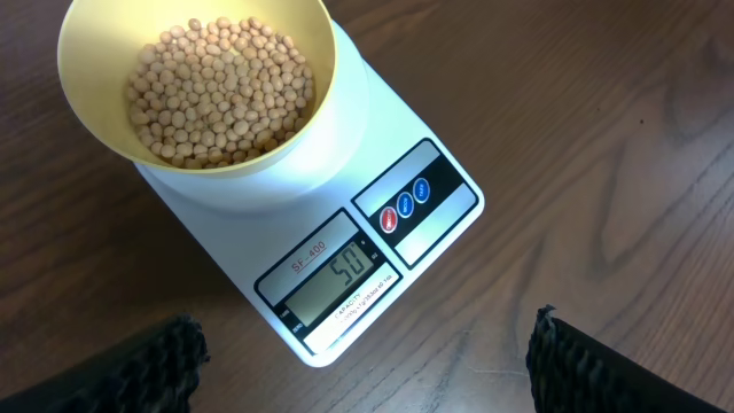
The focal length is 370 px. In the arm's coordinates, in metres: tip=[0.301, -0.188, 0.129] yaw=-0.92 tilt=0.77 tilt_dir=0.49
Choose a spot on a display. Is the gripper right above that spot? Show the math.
Display: at (350, 264)
Where the gripper would land: (335, 330)
Error right in the picture ≈ 0.007 m
Error up in the picture ≈ 0.036 m
Picture right, in the arm's axes = (cos(yaw), sin(yaw)) = (cos(-0.92), sin(-0.92)) = (0.606, -0.796)
Picture up, in the arm's axes = (-sin(yaw), cos(yaw)) = (0.796, 0.606)
Move = error right · picture right + error up · picture up = 0.007 · (0.606, -0.796) + 0.036 · (0.796, 0.606) = (0.033, 0.016) m
New position = tip + move = (0.301, -0.188) + (0.033, 0.016) = (0.334, -0.172) m
Distance to move = √(0.033² + 0.016²) = 0.037 m
Lined up (within 0.02 m)? 0.037 ≥ 0.02, so no
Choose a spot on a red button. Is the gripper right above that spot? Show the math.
Red button: at (388, 216)
Where the gripper would land: (335, 330)
Error right in the picture ≈ 0.029 m
Error up in the picture ≈ 0.066 m
Picture right, in the arm's axes = (cos(yaw), sin(yaw)) = (cos(-0.92), sin(-0.92)) = (0.606, -0.796)
Picture up, in the arm's axes = (-sin(yaw), cos(yaw)) = (0.796, 0.606)
Move = error right · picture right + error up · picture up = 0.029 · (0.606, -0.796) + 0.066 · (0.796, 0.606) = (0.070, 0.017) m
New position = tip + move = (0.301, -0.188) + (0.070, 0.017) = (0.371, -0.171) m
Distance to move = √(0.070² + 0.017²) = 0.072 m
Lined up (within 0.02 m)? 0.072 ≥ 0.02, so no
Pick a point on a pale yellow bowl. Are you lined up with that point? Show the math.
Pale yellow bowl: at (108, 28)
Where the gripper would land: (335, 330)
Error right in the picture ≈ -0.114 m
Error up in the picture ≈ 0.132 m
Picture right, in the arm's axes = (cos(yaw), sin(yaw)) = (cos(-0.92), sin(-0.92)) = (0.606, -0.796)
Picture up, in the arm's axes = (-sin(yaw), cos(yaw)) = (0.796, 0.606)
Move = error right · picture right + error up · picture up = -0.114 · (0.606, -0.796) + 0.132 · (0.796, 0.606) = (0.036, 0.171) m
New position = tip + move = (0.301, -0.188) + (0.036, 0.171) = (0.337, -0.017) m
Distance to move = √(0.036² + 0.171²) = 0.175 m
Lined up (within 0.02 m)? 0.175 ≥ 0.02, so no
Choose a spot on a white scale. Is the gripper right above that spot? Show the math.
White scale: at (325, 230)
Where the gripper would land: (335, 330)
Error right in the picture ≈ -0.008 m
Error up in the picture ≈ 0.055 m
Picture right, in the arm's axes = (cos(yaw), sin(yaw)) = (cos(-0.92), sin(-0.92)) = (0.606, -0.796)
Picture up, in the arm's axes = (-sin(yaw), cos(yaw)) = (0.796, 0.606)
Move = error right · picture right + error up · picture up = -0.008 · (0.606, -0.796) + 0.055 · (0.796, 0.606) = (0.039, 0.040) m
New position = tip + move = (0.301, -0.188) + (0.039, 0.040) = (0.340, -0.148) m
Distance to move = √(0.039² + 0.040²) = 0.056 m
Lined up (within 0.02 m)? 0.056 ≥ 0.02, so no
